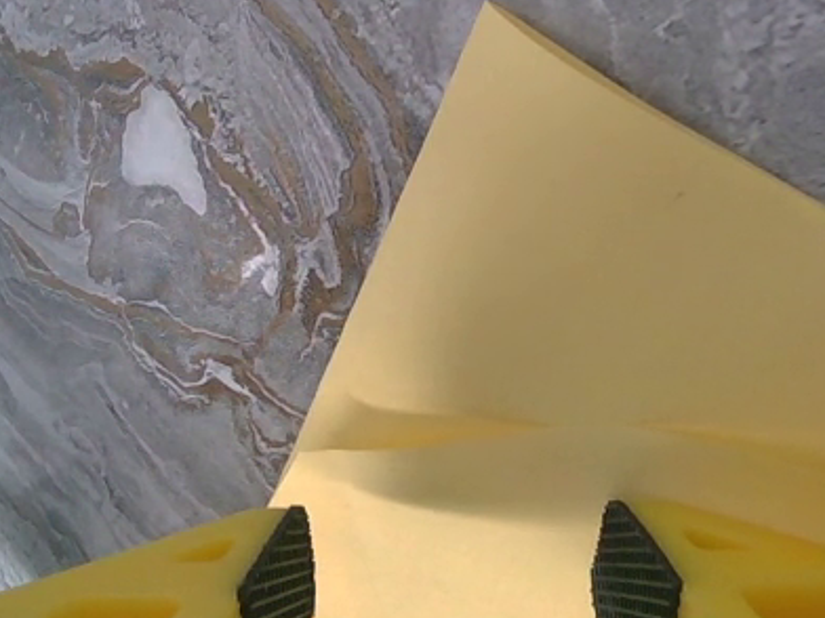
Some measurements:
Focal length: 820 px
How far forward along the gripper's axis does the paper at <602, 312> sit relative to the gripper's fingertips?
around 0.5 centimetres
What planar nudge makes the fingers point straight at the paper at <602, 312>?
1.5 centimetres right / 2.7 centimetres up
